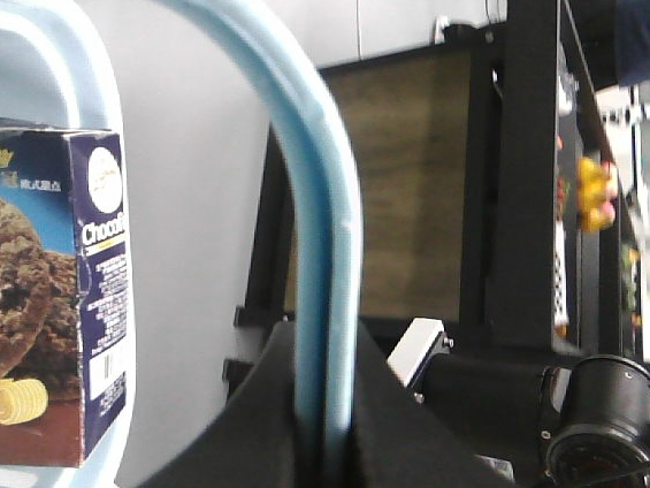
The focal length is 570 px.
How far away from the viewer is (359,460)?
70mm

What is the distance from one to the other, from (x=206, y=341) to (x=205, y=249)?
0.22 meters

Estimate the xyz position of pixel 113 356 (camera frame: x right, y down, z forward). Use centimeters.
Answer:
(-8.4, 4.5, 22.9)

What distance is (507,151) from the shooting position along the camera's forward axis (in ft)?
3.68

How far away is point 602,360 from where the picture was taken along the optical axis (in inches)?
14.78

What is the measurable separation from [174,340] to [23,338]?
1106 mm

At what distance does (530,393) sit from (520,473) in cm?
5.1

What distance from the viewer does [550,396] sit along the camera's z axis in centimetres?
37.3

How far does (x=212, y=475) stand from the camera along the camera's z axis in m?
0.06

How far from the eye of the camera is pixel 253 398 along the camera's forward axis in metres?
0.08

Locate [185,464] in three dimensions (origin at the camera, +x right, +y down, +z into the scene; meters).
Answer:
(-0.016, 0.025, 0.067)

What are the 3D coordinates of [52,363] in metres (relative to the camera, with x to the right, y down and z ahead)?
(-0.097, 0.042, 0.206)

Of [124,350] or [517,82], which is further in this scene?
[517,82]

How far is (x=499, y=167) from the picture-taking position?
3.631ft

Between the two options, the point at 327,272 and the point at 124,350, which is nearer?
the point at 327,272

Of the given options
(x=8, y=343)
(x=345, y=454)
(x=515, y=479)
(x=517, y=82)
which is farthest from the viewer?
(x=517, y=82)

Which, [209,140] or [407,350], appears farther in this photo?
[209,140]

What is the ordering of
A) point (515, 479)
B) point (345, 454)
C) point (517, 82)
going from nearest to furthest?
point (345, 454) < point (515, 479) < point (517, 82)

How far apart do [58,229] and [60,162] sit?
23 mm

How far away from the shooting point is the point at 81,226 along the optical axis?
20.0 cm

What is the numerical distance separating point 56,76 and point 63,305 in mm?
84

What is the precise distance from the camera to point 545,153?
1095 mm

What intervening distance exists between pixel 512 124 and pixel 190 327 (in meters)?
0.82
